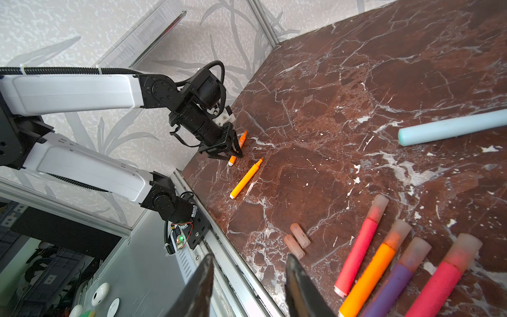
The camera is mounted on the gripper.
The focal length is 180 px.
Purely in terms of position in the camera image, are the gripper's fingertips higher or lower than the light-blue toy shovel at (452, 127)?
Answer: lower
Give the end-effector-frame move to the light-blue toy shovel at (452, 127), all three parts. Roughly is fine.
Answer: 0.27 m to the right; 0.02 m up; 0.16 m forward
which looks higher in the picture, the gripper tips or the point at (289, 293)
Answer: the gripper tips
